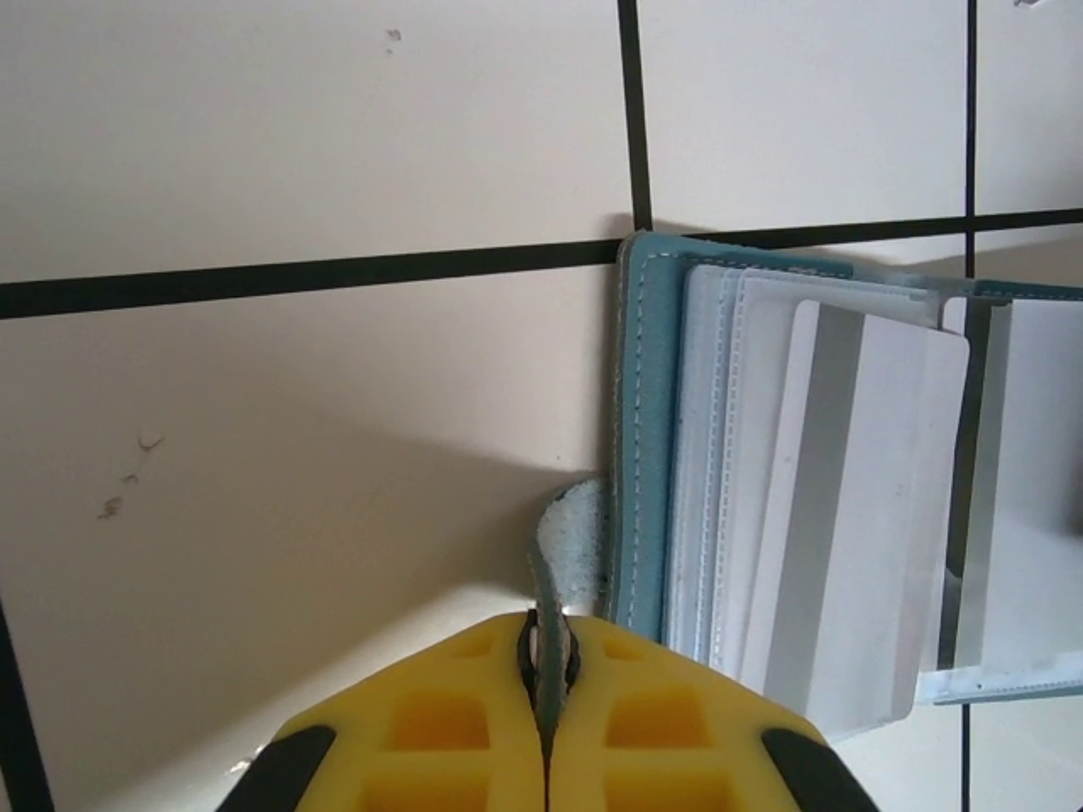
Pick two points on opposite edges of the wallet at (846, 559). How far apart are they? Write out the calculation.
True size ≈ 9.7 cm
Opposite edges: (839, 737), (858, 267)
Apparent size = √((858 - 839)² + (737 - 267)²) = 470 px
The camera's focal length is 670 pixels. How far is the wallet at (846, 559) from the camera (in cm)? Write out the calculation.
Distance = focal length × true size / apparent size = 670 × 9.7 / 470 = 13.8 cm
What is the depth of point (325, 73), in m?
0.09
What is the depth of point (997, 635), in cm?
16.8
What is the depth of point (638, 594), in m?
0.12
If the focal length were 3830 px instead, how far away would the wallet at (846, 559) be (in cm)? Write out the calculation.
Distance = focal length × true size / apparent size = 3830 × 9.7 / 470 = 79.0 cm
